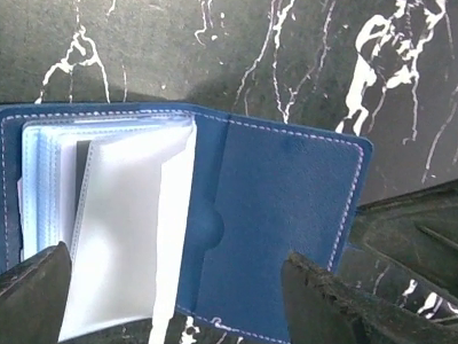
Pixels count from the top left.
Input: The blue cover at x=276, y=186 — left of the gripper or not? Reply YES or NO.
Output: NO
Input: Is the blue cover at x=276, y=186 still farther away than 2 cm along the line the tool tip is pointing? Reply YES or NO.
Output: YES
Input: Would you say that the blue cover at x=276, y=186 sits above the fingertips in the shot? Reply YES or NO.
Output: YES
